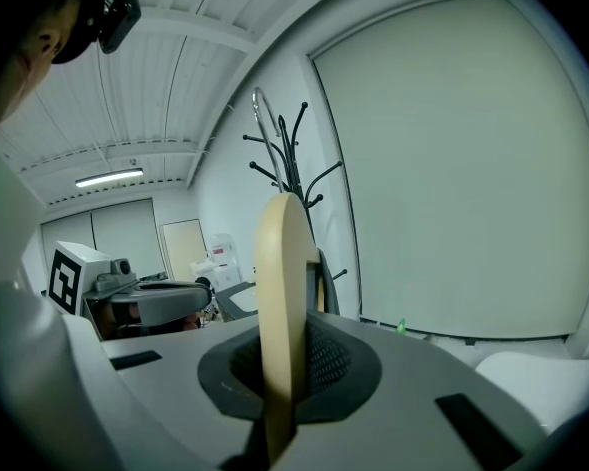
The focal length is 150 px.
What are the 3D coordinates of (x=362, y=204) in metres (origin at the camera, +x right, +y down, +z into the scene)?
(0.408, -0.185, 0.854)

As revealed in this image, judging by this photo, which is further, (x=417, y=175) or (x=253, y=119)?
(x=253, y=119)

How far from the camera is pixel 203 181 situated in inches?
105.01

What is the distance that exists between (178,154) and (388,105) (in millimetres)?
2941

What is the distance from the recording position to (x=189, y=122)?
1.585 metres

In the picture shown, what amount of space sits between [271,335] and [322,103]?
121.3cm

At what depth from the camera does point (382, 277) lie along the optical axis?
849 millimetres

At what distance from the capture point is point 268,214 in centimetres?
8.2

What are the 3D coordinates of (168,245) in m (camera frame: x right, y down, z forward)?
(-3.198, 0.266, 3.177)

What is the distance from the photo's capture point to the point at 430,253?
624 mm

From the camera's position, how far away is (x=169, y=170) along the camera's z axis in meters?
2.850

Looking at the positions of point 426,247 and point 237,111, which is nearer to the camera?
point 426,247

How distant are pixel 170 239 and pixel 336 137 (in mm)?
4237

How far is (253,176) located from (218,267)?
1.411 meters

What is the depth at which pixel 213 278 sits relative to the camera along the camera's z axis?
2124mm

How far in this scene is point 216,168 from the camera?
2017 millimetres

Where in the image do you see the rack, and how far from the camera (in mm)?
(289, 159), 561 mm
